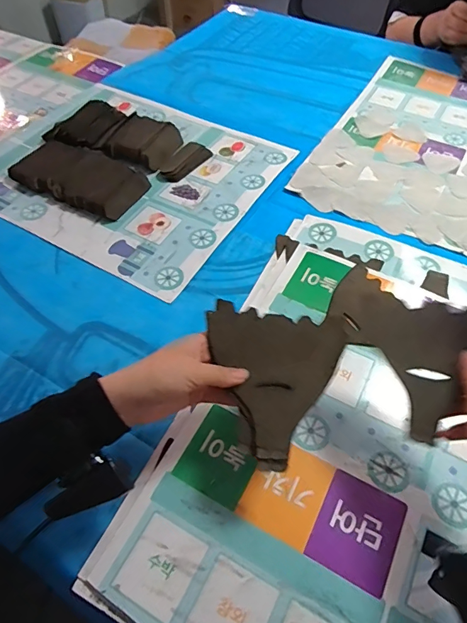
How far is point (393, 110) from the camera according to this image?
2.662 ft

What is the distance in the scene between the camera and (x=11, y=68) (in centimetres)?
89.9

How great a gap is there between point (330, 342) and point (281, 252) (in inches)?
8.79

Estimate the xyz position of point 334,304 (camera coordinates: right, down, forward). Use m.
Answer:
(0.129, -0.009, 0.543)

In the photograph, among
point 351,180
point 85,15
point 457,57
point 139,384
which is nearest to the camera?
point 139,384

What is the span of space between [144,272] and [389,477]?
38.8 cm

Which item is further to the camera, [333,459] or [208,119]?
[208,119]

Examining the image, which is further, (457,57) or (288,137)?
(457,57)

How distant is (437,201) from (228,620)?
616mm

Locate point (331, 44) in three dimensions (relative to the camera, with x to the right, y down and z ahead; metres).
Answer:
(0.227, -0.618, 0.987)

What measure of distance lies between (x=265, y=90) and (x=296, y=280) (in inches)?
20.68

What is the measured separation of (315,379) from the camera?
0.39m

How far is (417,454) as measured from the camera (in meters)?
0.43

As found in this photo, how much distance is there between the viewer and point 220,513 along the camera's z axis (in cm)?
40.3

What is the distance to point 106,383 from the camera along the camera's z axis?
0.35 metres

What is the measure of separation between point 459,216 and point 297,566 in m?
0.54

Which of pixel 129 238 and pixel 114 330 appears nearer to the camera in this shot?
pixel 114 330

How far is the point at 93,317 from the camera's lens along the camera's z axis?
1.765 ft

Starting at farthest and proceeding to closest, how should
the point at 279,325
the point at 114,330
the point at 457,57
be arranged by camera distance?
the point at 457,57
the point at 114,330
the point at 279,325

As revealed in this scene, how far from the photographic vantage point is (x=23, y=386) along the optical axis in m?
0.48

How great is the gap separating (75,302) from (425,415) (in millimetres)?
424

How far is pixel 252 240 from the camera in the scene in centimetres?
61.9

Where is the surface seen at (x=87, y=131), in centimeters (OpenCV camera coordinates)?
(-24.5, -30.2, 71.3)
